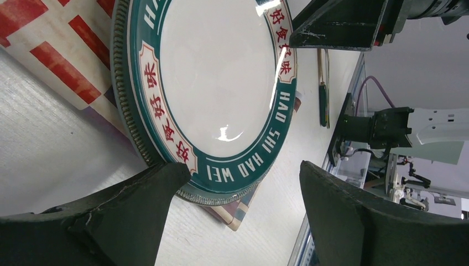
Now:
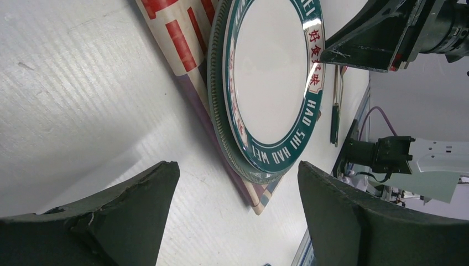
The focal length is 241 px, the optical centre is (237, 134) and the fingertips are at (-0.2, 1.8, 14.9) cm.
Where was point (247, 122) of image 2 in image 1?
[197, 140]
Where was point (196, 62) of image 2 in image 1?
[99, 89]
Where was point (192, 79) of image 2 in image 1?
[100, 111]
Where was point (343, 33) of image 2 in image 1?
[312, 9]
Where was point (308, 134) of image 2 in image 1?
[284, 132]
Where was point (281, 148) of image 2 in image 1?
[250, 156]
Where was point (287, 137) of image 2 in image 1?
[257, 141]
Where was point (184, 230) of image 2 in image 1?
out of view
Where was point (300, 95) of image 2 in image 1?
[269, 89]
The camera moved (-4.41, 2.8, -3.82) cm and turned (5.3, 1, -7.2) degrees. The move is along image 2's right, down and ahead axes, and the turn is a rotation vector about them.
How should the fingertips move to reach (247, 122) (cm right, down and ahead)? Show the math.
In image 1: (197, 140)
Lens distortion: small
Without the rotation = (197, 140) rotated by (-5.3, -1, 7.2) degrees = (191, 157)
Disparity in x = 191 − 247 = -56 px
Pixels from centre = 191 − 237 = -46 px
Depth = (focal length × move right − pixels from centre × move ahead) ÷ disparity = (241 × (-4.41) − (-46) × (-3.82)) ÷ (-56) = (-1062.81 − 175.72) ÷ (-56) = -1238.53 ÷ (-56) = 22.1 cm
Right of the camera = (x − centre x) × depth ÷ focal length = (247 − 237) × 22.1 ÷ 241 = 0.9 cm
Down from the camera = (y − centre y) × depth ÷ focal length = (122 − 134) × 22.1 ÷ 241 = -1.1 cm
From the fingertips = (right, down, depth) − fingertips = (0.9, -1.1, 22.1) − (-0.2, 1.8, 14.9) = (1.1, -2.9, 7.2) cm
Between the fingers? no
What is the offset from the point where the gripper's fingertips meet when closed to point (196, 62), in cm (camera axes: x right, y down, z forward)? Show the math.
In image 1: (99, 89)
Lens distortion: small
Without the rotation = (99, 89) rotated by (-5.3, -1, 7.2) degrees = (101, 94)
Disparity in x = 101 − 196 = -95 px
Pixels from centre = 101 − 237 = -136 px
Depth = (focal length × move right − pixels from centre × move ahead) ÷ disparity = (241 × (-4.41) − (-136) × (-3.82)) ÷ (-95) = (-1062.81 − 519.52) ÷ (-95) = -1582.33 ÷ (-95) = 16.7 cm
Right of the camera = (x − centre x) × depth ÷ focal length = (196 − 237) × 16.7 ÷ 241 = -2.8 cm
Down from the camera = (y − centre y) × depth ÷ focal length = (62 − 134) × 16.7 ÷ 241 = -5.0 cm
From the fingertips = (right, down, depth) − fingertips = (-2.8, -5.0, 16.7) − (-0.2, 1.8, 14.9) = (-2.6, -6.8, 1.8) cm
Between the fingers? no
